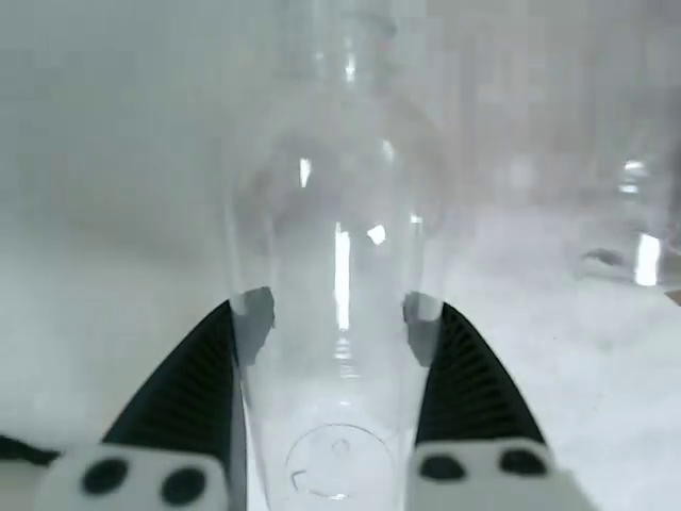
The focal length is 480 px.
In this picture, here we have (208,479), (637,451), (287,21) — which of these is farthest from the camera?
(637,451)

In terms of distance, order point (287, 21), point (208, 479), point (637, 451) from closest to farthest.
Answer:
point (208, 479) → point (287, 21) → point (637, 451)

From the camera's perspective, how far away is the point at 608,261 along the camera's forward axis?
0.138 meters

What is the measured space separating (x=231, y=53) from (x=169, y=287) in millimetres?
66

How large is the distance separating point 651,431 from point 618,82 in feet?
0.390

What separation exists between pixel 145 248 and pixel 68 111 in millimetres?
39

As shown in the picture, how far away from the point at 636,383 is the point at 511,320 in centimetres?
5.1

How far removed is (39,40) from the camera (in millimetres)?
111

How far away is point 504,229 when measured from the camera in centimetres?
13.3

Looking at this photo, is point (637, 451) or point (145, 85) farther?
point (637, 451)

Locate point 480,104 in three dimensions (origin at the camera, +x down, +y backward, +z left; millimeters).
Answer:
(-37, -119, -32)

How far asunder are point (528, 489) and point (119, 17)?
126 millimetres

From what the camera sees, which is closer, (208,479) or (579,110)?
(208,479)

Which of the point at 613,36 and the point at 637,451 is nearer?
the point at 613,36

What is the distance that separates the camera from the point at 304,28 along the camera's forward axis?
0.113 meters

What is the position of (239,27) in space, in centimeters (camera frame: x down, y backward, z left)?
(-5.3, -11.2, 2.6)

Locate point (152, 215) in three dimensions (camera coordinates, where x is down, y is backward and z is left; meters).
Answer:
(-0.011, -0.129, 0.053)

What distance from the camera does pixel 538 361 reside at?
0.496 ft

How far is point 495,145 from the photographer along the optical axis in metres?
0.124

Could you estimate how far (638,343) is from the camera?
15.0 centimetres

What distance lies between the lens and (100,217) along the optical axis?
0.422ft

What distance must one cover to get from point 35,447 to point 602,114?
0.647 ft

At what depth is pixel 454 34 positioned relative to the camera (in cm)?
11.3
